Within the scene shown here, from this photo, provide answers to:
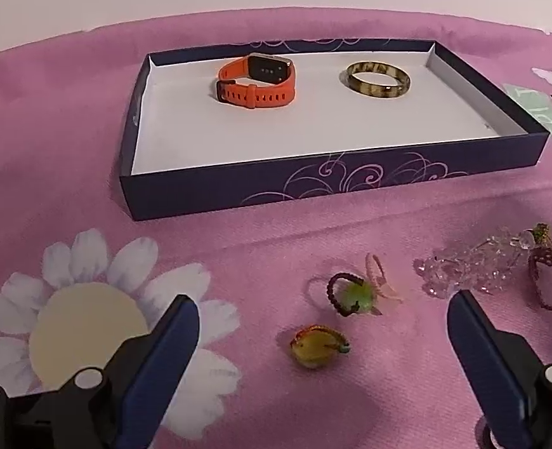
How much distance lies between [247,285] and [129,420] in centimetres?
11.9

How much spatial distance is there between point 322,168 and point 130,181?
107mm

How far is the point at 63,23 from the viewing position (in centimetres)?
35.9

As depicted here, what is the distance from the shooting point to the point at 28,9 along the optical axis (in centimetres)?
33.5

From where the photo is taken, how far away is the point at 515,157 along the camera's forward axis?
24.8 centimetres

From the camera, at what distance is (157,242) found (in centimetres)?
20.8

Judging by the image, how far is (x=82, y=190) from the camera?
0.777 feet

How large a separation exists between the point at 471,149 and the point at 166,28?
0.334 m

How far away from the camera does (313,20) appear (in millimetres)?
401

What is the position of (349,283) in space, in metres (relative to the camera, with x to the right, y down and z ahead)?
(0.035, 0.028, 0.182)

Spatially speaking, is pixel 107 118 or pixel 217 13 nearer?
pixel 107 118

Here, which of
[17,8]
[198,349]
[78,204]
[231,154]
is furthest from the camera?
[17,8]

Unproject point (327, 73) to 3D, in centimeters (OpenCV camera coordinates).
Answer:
(4.7, -14.5, 35.5)

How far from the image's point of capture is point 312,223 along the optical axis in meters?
0.219

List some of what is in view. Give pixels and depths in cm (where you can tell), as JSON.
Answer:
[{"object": "clear crystal bracelet", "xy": [472, 265]}, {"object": "mottled bangle", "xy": [378, 80]}, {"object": "yellow ring", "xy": [316, 345]}, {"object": "orange watch", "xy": [259, 80]}, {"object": "purple tray", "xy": [320, 185], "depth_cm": 22.8}, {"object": "green-stone ring", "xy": [351, 293]}]

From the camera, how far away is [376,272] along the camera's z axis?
194 mm
